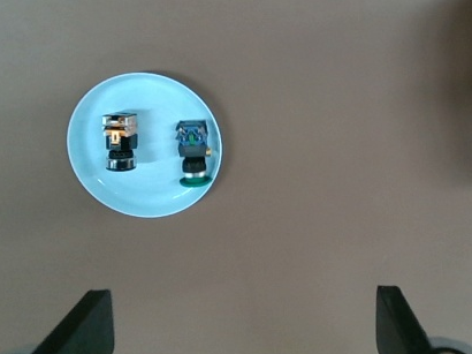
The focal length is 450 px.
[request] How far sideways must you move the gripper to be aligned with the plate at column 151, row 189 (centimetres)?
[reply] Something like 15.0 centimetres left.
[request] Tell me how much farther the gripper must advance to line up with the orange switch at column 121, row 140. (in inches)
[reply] Roughly 13.9 inches ahead of the tips.
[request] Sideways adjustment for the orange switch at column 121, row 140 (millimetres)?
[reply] That's 168 millimetres left.
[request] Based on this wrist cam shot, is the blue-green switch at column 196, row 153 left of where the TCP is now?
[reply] yes
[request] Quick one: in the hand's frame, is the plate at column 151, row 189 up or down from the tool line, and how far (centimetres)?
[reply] Shift 5.3 centimetres down.
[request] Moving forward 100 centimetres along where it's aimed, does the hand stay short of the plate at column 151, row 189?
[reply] no
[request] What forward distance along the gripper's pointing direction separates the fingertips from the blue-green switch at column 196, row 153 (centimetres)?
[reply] 37.0 centimetres along the approach axis.
